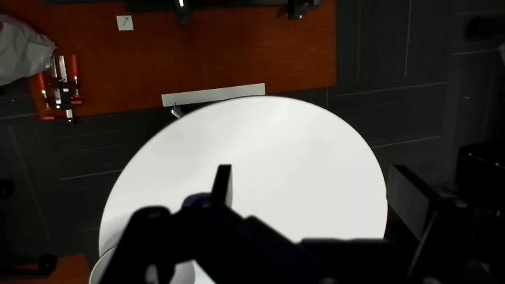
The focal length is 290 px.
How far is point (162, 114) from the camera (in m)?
1.15
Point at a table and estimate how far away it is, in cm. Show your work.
Location: (284, 138)
Edges: (107, 200), (375, 157)
Size in the image = √((375 - 107)² + (200 - 157)²) = 271 px
Real size ≈ 52.6 cm
Depth = focal length × real size / size in the image = 290 × 52.6 / 271 = 56.3 cm
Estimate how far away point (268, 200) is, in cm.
58.1
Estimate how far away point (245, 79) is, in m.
1.17
